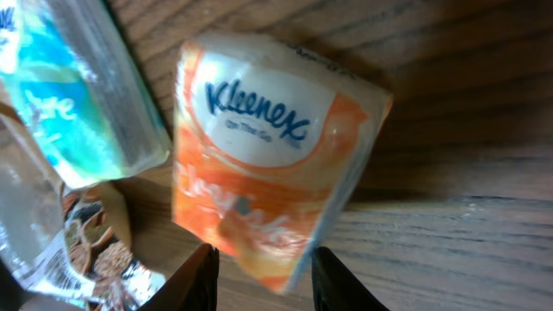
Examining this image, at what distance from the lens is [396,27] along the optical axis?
0.07 m

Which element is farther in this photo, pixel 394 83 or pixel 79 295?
pixel 79 295

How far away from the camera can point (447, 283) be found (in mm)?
100

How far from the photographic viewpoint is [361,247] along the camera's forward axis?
11.0cm

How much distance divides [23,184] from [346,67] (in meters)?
0.17

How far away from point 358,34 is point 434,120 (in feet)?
0.10

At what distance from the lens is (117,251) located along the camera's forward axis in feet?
0.41

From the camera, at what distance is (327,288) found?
0.241 feet

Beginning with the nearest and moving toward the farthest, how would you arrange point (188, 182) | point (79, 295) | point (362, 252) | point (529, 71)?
point (529, 71) < point (188, 182) < point (362, 252) < point (79, 295)

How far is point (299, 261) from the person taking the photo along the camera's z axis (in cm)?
8.9

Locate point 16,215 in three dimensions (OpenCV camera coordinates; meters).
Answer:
(-0.136, 0.031, 0.147)

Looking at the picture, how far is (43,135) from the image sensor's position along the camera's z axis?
11.0 cm

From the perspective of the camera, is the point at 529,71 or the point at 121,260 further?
the point at 121,260

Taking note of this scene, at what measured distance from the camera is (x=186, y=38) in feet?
0.33

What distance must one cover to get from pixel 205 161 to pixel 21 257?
140 millimetres

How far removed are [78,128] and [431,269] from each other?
0.13 metres

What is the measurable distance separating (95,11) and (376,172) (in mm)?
114

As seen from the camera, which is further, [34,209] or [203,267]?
[34,209]

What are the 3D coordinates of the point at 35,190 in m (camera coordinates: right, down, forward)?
(-0.130, 0.019, 0.152)

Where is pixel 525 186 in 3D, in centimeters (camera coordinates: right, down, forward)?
(6.5, 0.8, 7.5)

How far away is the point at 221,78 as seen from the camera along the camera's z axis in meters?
0.07

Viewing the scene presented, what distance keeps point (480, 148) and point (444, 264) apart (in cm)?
4.4

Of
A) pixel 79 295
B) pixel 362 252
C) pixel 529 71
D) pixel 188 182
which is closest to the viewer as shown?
pixel 529 71
